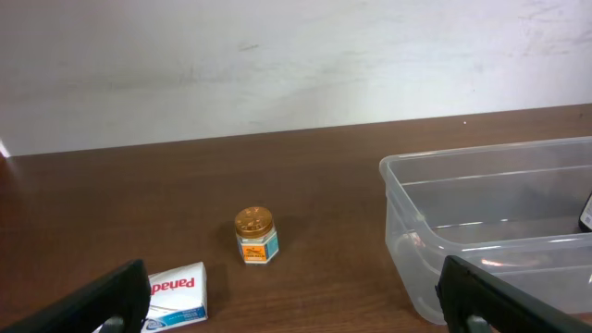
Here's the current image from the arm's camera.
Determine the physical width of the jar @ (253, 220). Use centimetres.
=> 3.8 centimetres
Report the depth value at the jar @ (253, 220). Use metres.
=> 0.299 metres
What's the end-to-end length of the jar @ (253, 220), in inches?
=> 2.3 inches
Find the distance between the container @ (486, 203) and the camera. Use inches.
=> 12.8 inches
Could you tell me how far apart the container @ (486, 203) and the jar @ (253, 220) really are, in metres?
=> 0.250 metres
